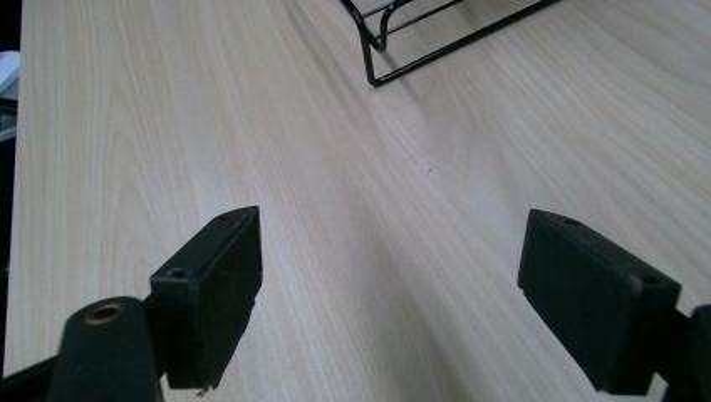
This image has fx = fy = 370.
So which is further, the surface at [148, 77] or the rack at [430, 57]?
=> surface at [148, 77]
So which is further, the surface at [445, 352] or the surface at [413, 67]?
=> surface at [413, 67]
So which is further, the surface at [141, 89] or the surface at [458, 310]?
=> surface at [141, 89]
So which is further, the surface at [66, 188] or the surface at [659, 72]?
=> surface at [66, 188]
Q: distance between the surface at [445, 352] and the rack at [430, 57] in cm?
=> 15.9
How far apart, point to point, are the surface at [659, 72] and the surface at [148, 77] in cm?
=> 30.3
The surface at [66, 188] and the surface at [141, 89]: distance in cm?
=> 7.8
